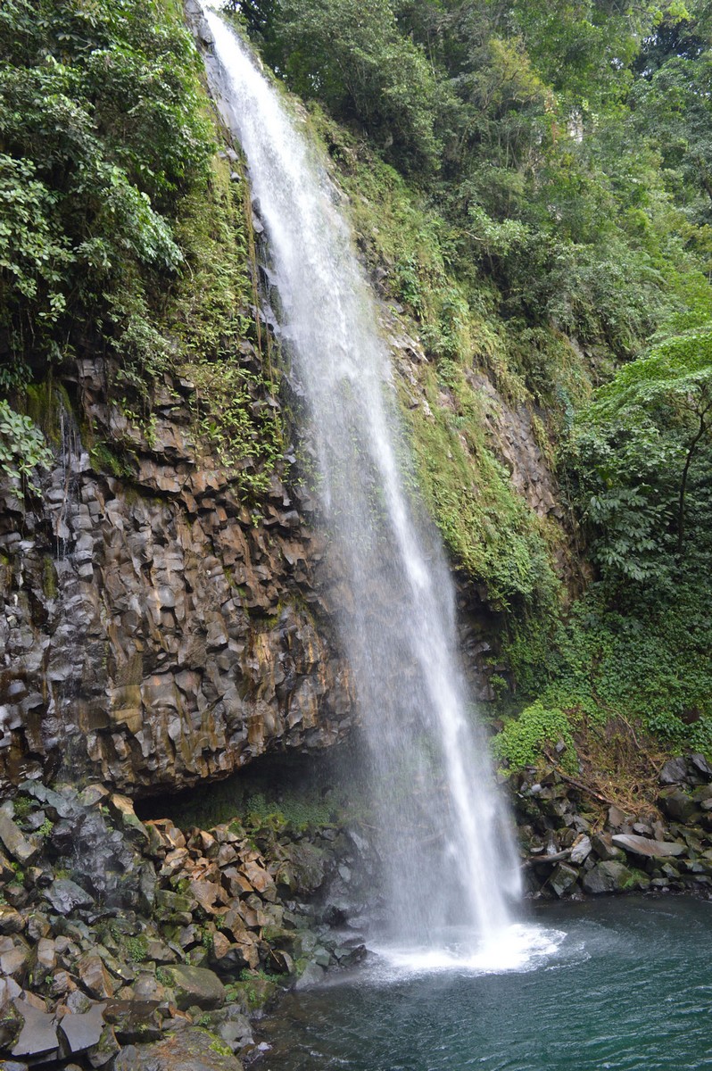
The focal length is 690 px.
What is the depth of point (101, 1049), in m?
5.379
